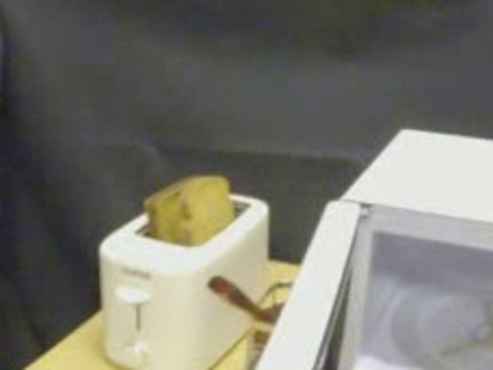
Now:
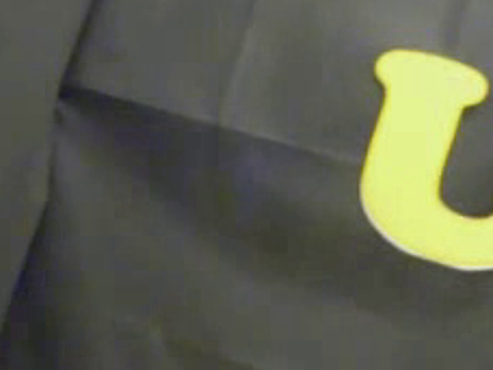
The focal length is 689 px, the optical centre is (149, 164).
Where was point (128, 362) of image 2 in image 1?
[128, 179]
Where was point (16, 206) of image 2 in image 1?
out of view
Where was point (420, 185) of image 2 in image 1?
out of view
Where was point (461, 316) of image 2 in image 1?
[447, 43]
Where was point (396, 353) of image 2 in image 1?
[392, 95]
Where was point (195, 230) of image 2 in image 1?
[155, 33]
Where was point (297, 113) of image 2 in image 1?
out of view
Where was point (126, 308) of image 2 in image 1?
[115, 130]
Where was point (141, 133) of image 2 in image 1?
out of view
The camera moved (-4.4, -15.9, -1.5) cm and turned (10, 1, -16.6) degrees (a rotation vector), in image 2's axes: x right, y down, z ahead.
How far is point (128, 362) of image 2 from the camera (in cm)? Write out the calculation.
Match in image 1: (128, 179)
Lens distortion: too large to triangulate
Depth: about 113.2 cm
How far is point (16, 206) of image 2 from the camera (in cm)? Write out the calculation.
Match in image 1: out of view, so can't triangulate
Depth: about 116.1 cm
